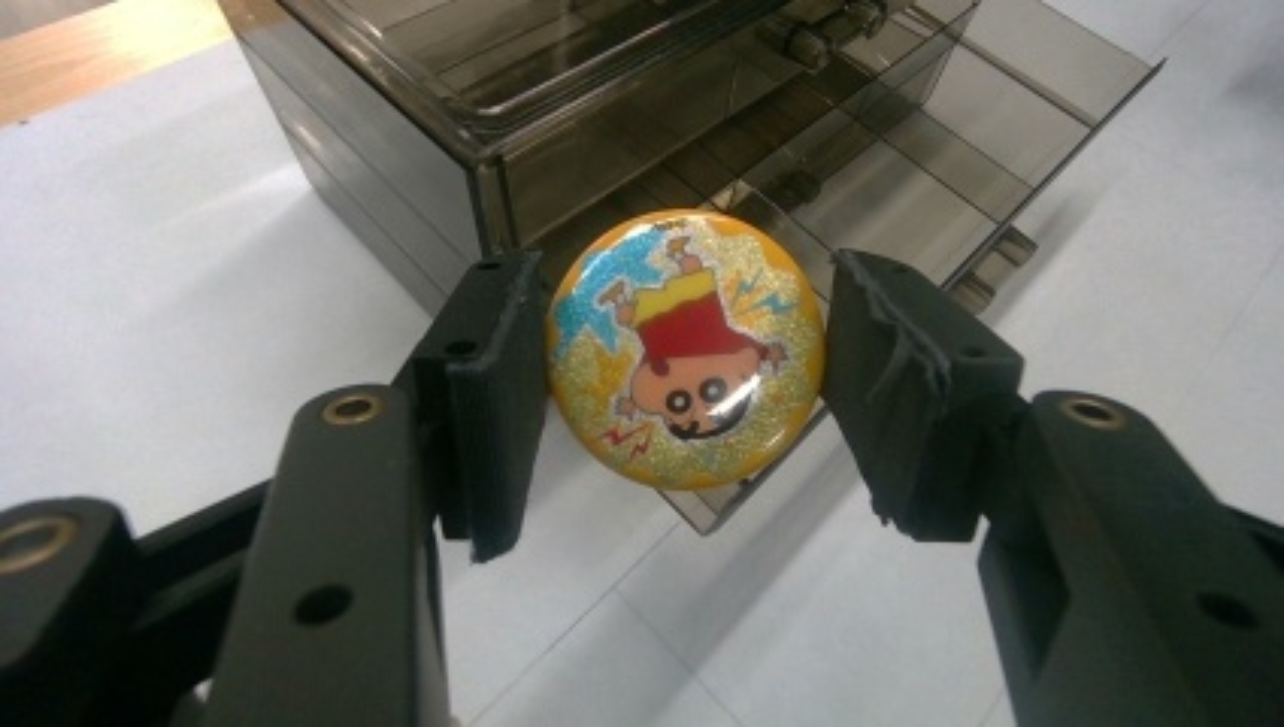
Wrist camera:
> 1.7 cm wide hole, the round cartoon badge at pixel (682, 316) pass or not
Nope.
